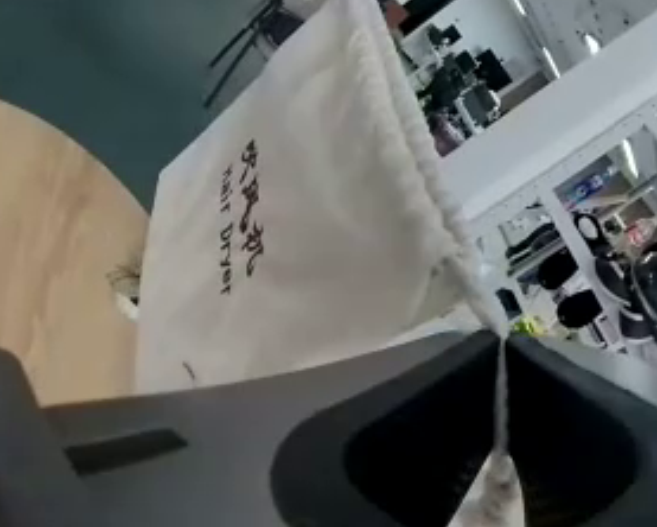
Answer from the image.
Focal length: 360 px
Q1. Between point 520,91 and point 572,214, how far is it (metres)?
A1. The 3D distance between point 572,214 and point 520,91 comes to 4.455 metres.

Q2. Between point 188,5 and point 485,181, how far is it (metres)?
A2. The 3D distance between point 485,181 and point 188,5 comes to 2.209 metres.

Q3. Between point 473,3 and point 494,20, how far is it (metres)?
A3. The 3D distance between point 494,20 and point 473,3 comes to 0.427 metres.

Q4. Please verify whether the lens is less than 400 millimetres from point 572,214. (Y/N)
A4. N.

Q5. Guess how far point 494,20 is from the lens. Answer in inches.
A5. The distance from the camera to point 494,20 is 155.9 inches.

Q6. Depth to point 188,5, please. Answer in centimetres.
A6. Relative to the camera, point 188,5 sits at a depth of 208.6 centimetres.

